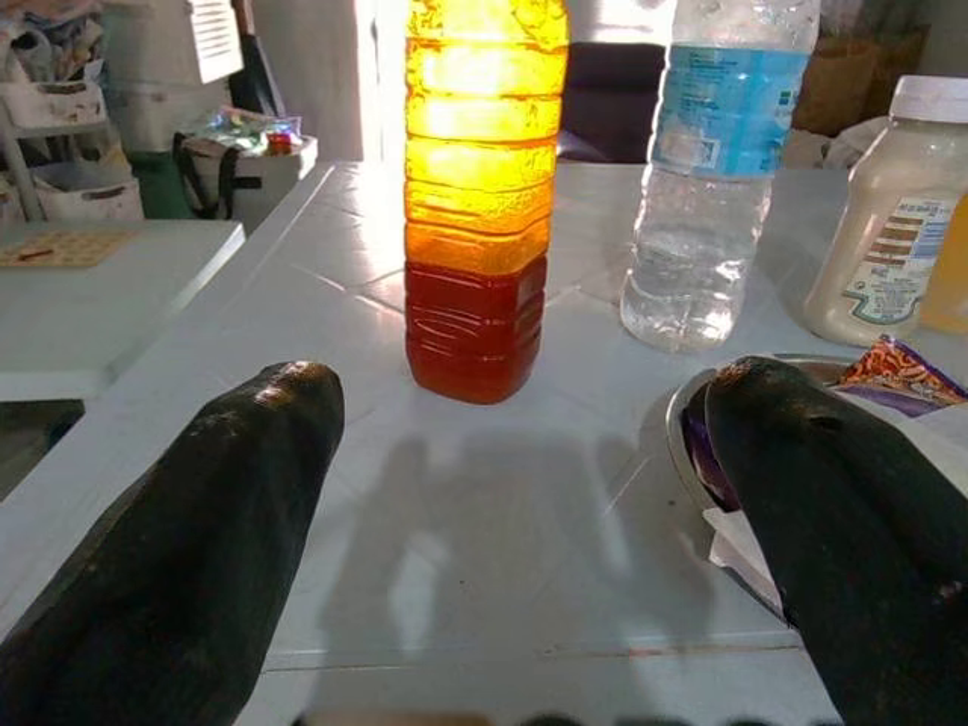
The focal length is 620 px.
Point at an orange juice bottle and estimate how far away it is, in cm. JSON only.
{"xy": [481, 197], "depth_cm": 23.2}
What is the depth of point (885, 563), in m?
0.060
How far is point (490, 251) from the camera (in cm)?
23.9
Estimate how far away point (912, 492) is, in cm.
6.2
